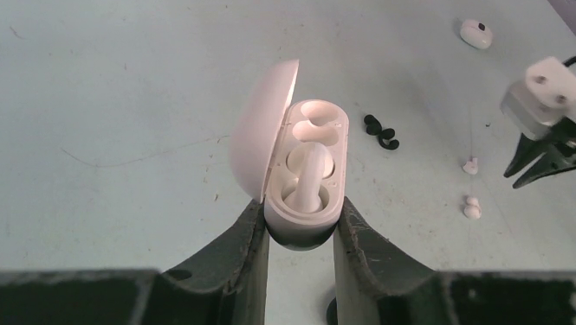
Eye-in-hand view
**Say how far the spot at pixel (501, 162) is from the spot at pixel (220, 168). Give it in cm. Tell me briefly.**
37.0 centimetres

**What's the camera-distance offset of the spot at pixel (501, 162) beyond the spot at pixel (180, 207) (cm)? Tell me briefly.**
13.5 centimetres farther.

**How far do you reckon the spot at pixel (249, 227) is from the spot at pixel (314, 321) (cm)? Tell me briefly.**
Looks like 25.9 centimetres.

**Tell me how far it is between the spot at pixel (424, 132) and the spot at pixel (180, 207). Give it in cm. Tell me briefly.**
Approximately 31.0 centimetres.

**How far off is the spot at pixel (249, 227) from whoever took this picture (cm)? Tell me briefly.**
10.9 centimetres, roughly.

